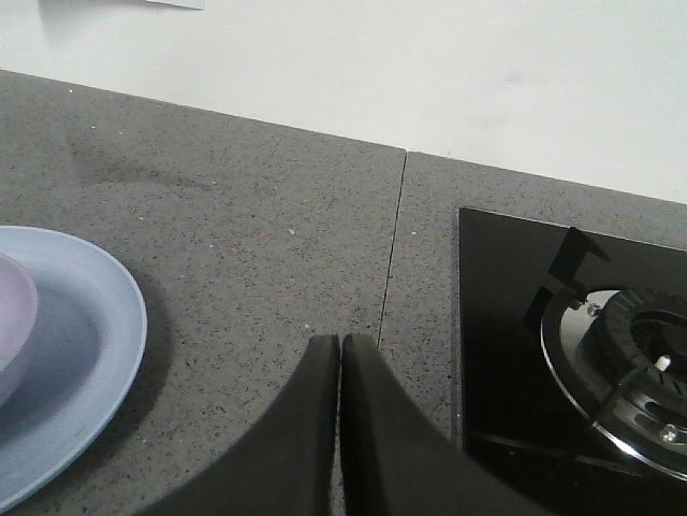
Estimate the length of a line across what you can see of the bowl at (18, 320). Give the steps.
Actual size ~ 7.0 cm
Endpoints: (18, 262), (18, 385)
Apparent size = 385 - 262 = 123 px
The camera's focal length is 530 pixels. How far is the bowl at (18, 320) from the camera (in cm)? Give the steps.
Depth = focal length * actual size / apparent size = 530 * 7.0 / 123 = 30.2 cm
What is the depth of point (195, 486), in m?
0.063
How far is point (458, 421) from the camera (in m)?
0.333
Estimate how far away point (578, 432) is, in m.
0.332
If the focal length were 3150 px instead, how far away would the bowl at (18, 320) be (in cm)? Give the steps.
Depth = focal length * actual size / apparent size = 3150 * 7.0 / 123 = 179.3 cm
